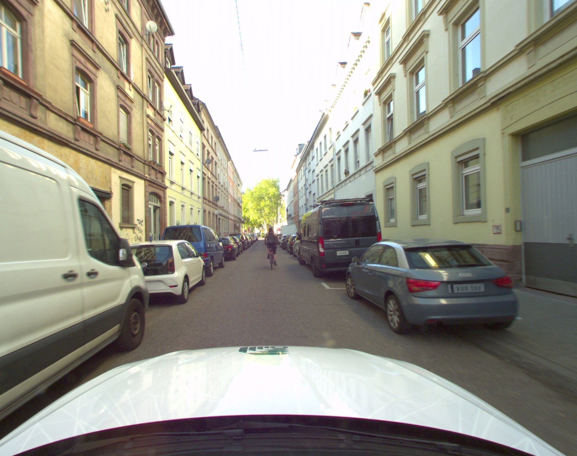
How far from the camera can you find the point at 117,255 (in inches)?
147

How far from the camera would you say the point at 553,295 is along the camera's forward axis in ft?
21.0

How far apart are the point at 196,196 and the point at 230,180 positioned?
2755cm

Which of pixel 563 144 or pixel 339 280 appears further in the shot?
pixel 339 280

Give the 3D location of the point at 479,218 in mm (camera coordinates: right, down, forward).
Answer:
(5008, -242, 8488)

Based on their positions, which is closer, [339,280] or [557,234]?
[557,234]

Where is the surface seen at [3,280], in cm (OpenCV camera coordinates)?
(-197, 36, 189)

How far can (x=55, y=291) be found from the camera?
2.42 m

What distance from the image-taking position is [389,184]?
14.3 m

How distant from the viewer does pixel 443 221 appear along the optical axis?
33.4ft

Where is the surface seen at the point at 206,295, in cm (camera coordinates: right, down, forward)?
(-207, 169, 738)

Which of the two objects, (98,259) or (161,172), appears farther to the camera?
(161,172)

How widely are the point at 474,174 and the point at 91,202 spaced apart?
33.0 ft

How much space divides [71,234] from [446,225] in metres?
10.1

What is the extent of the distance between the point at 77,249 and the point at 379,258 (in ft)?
15.8

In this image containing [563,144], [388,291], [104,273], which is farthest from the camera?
[563,144]

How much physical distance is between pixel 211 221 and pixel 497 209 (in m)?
29.6

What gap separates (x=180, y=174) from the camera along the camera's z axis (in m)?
21.4

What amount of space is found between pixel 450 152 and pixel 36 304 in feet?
34.8

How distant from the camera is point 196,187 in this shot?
1047 inches

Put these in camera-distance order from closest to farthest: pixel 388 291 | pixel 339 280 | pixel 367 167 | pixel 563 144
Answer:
pixel 388 291 → pixel 563 144 → pixel 339 280 → pixel 367 167

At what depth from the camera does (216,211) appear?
3610 centimetres

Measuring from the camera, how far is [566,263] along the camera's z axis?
6.46 metres
